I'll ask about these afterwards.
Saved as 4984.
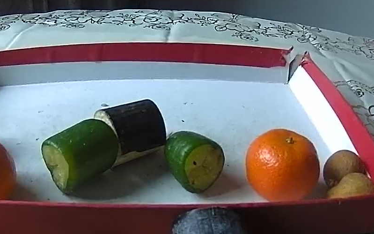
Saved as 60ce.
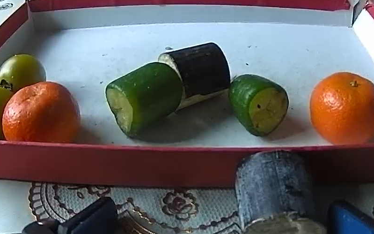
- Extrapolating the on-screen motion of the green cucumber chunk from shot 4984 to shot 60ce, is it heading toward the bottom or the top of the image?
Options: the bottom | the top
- the top
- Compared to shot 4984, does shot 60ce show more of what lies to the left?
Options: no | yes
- yes
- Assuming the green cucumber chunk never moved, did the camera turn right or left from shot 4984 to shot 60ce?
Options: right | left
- left
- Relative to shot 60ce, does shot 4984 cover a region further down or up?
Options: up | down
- up
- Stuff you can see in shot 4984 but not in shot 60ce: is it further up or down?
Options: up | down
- up
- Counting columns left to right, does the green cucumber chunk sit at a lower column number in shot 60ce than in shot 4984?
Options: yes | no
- no
